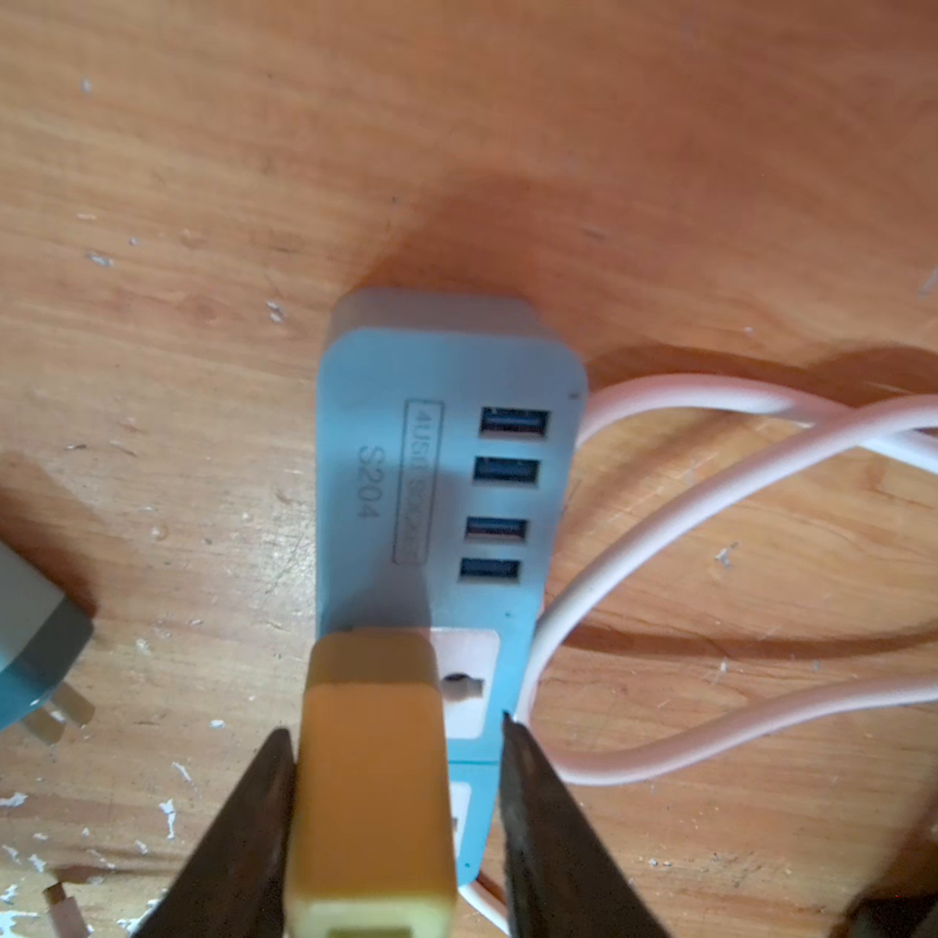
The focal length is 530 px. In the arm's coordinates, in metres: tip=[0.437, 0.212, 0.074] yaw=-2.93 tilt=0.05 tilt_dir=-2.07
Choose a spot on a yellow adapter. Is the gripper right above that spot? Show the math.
Yellow adapter: pixel (370, 813)
Going straight down, the gripper lands at: (404, 756)
Gap right in the image ~ -0.006 m
Gap up in the image ~ 0.007 m, ignoring height (the point only appears below the landing spot because of the viewpoint)
Image right, in the arm's axes = (cos(yaw), sin(yaw)) = (cos(-2.93), sin(-2.93)) = (-0.978, -0.210)
Image up, in the arm's axes = (-sin(yaw), cos(yaw)) = (0.210, -0.978)
Move = gap right * image right + gap up * image up = -0.006 * (-0.978, -0.210) + 0.007 * (0.210, -0.978) = (0.007, -0.006) m
Goal = tip + move = (0.437, 0.212) + (0.007, -0.006) = (0.444, 0.206) m
Length of the move = sqrt(0.007**2 + (-0.006)**2) = 0.009 m
Lined up (within 0.02 m)? 0.009 < 0.02, so yes
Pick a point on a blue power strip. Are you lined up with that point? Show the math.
Blue power strip: pixel (397, 488)
Going straight down, the gripper lands at: (404, 756)
Gap right in the image ~ -0.001 m
Gap up in the image ~ 0.041 m
Image right, in the arm's axes = (cos(yaw), sin(yaw)) = (cos(-2.93), sin(-2.93)) = (-0.978, -0.210)
Image up, in the arm's axes = (-sin(yaw), cos(yaw)) = (0.210, -0.978)
Move = gap right * image right + gap up * image up = -0.001 * (-0.978, -0.210) + 0.041 * (0.210, -0.978) = (0.010, -0.040) m
Goal = tip + move = (0.437, 0.212) + (0.010, -0.040) = (0.447, 0.172) m
Length of the move = sqrt(0.010**2 + (-0.040)**2) = 0.041 m
Lined up (within 0.02 m)? 0.041 >= 0.02, so no
